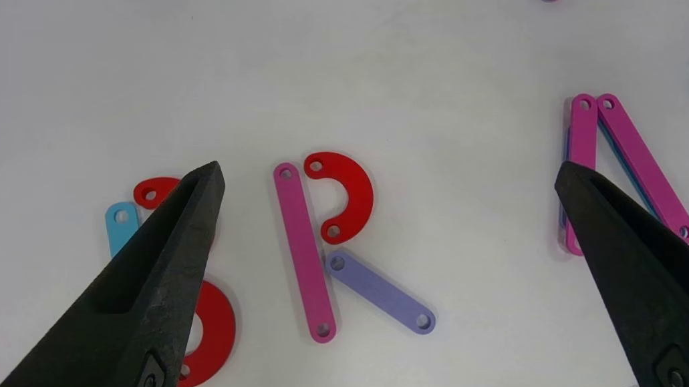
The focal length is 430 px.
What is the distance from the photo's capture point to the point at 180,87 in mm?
340

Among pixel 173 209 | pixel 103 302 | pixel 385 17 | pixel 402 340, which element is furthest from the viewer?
pixel 385 17

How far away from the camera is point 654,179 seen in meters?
0.32

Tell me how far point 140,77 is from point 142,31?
0.139ft

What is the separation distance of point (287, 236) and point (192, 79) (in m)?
0.15

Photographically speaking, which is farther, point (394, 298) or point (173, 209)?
point (394, 298)

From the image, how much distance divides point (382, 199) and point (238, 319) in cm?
13.2

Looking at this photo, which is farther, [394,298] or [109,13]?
[109,13]

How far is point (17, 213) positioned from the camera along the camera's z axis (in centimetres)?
31.0

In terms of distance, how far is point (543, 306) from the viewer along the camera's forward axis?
0.30 metres

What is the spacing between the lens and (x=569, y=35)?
0.36 m

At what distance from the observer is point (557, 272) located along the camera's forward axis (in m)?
0.31

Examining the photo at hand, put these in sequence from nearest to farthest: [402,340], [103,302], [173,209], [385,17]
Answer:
[103,302] → [173,209] → [402,340] → [385,17]

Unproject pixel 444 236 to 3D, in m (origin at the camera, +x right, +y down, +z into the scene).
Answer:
(0.073, 0.032, 0.315)

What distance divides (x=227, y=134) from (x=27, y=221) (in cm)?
15.1

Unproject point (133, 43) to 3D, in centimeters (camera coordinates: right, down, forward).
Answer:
(-16.8, -12.0, 34.9)

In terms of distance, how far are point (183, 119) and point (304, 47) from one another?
11.2 cm

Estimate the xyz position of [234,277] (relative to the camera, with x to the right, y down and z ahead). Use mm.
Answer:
(-76, 59, 302)

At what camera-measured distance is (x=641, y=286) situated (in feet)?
0.27

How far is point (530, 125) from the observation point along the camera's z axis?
0.34m

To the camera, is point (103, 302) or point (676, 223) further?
point (676, 223)

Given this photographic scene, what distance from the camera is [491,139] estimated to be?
0.34m
